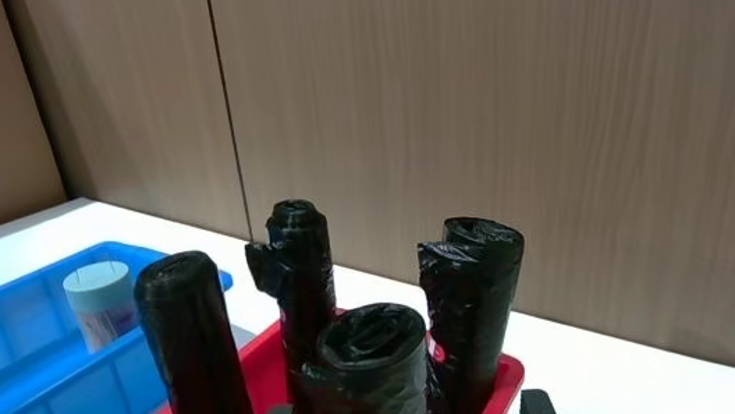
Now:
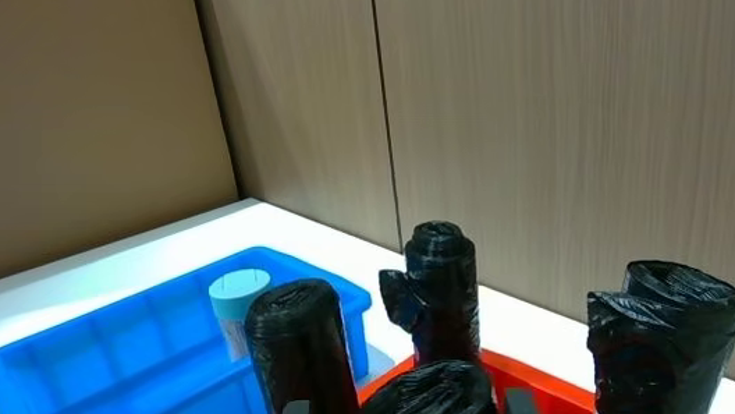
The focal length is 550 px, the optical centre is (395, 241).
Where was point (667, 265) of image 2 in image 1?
[472, 220]
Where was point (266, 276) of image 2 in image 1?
[124, 266]
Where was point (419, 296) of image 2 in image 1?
[283, 262]
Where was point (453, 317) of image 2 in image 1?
[313, 277]
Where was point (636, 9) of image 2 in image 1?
[443, 22]
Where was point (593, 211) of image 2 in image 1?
[420, 190]
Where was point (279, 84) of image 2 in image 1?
[110, 79]
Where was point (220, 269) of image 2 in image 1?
[68, 266]
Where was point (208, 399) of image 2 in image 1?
[80, 383]
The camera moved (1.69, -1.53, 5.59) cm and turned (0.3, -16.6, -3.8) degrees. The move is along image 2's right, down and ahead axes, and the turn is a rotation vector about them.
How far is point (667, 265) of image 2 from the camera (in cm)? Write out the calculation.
Match in image 1: (472, 220)
Lens distortion: small
Without the rotation = (472, 220) rotated by (-0.3, 16.6, 3.8) degrees = (648, 232)
Parallax in y = 232 − 265 = -33 px
Pixels from centre = 232 − 241 = -9 px
Depth = (focal length × move down − pixels from centre × move ahead) ÷ parallax = (550 × (-1.53) − (-9) × 5.59) ÷ (-33) = (-841.5 − (-50.31)) ÷ (-33) = -791.19 ÷ (-33) = 24.0 cm
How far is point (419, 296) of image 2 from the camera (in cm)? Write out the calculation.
Match in image 1: (283, 262)
Lens distortion: small
Without the rotation = (283, 262) rotated by (-0.3, 16.6, 3.8) degrees = (443, 262)
Parallax in y = 262 − 296 = -34 px
Pixels from centre = 262 − 241 = 21 px
Depth = (focal length × move down − pixels from centre × move ahead) ÷ parallax = (550 × (-1.53) − 21 × 5.59) ÷ (-34) = (-841.5 − 117.39) ÷ (-34) = -958.89 ÷ (-34) = 28.2 cm
